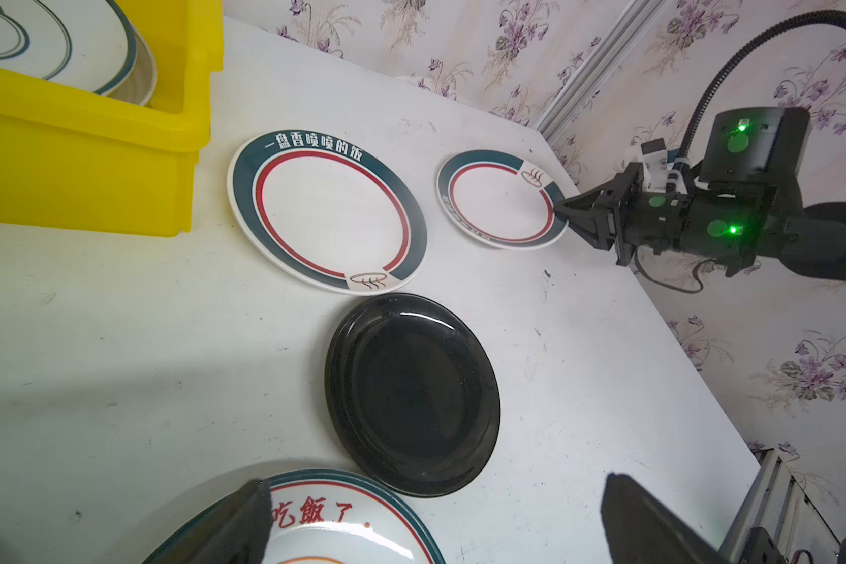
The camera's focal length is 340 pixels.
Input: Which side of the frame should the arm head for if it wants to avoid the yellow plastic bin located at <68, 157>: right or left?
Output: right
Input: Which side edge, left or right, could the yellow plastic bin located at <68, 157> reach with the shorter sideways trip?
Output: left
